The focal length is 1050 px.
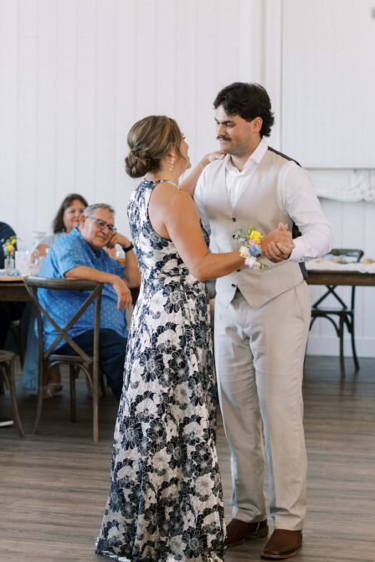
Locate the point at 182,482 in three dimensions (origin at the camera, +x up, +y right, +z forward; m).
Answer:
(-0.69, -0.02, 3.66)

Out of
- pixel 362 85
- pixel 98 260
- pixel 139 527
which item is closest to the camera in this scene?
pixel 139 527

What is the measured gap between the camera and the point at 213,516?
364 centimetres

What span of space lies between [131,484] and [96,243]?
2518 millimetres

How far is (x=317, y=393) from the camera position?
6945 mm

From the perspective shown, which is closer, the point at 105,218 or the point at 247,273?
the point at 247,273

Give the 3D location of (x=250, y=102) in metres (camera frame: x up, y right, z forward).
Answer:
(0.62, 0.22, 3.67)

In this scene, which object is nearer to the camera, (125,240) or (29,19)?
(125,240)

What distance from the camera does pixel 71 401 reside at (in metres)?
6.03

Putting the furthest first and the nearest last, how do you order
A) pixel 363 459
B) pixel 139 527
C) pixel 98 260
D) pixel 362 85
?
1. pixel 362 85
2. pixel 98 260
3. pixel 363 459
4. pixel 139 527

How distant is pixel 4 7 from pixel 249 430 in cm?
589

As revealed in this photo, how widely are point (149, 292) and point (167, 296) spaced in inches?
3.1

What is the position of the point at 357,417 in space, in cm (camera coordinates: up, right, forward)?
(-79, 99, 615)

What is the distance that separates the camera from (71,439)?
5657mm

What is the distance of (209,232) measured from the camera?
390 cm

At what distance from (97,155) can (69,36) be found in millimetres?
1006

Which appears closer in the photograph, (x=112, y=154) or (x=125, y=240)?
(x=125, y=240)

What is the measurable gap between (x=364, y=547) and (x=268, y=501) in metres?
0.78

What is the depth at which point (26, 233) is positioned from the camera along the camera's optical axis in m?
8.81

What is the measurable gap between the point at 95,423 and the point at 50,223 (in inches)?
141

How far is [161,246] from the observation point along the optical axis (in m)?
3.63

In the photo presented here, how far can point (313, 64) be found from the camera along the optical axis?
8260 mm

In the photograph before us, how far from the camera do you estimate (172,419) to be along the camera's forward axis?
3646 millimetres
